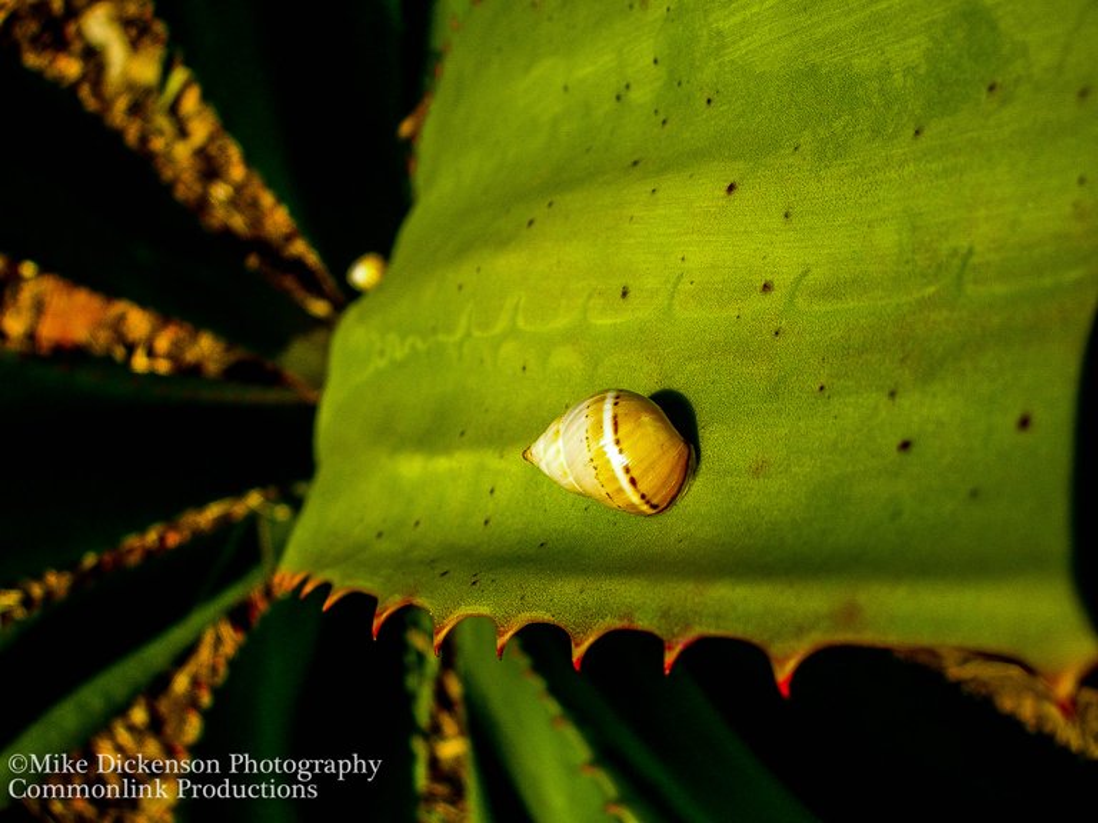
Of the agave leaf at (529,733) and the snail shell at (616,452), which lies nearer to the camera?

snail shell

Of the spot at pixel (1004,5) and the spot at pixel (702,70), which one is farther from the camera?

spot at pixel (702,70)

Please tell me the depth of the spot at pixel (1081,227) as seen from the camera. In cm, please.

19.8

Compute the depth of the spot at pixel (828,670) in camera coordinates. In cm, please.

41.5

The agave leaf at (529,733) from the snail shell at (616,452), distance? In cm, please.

16.1

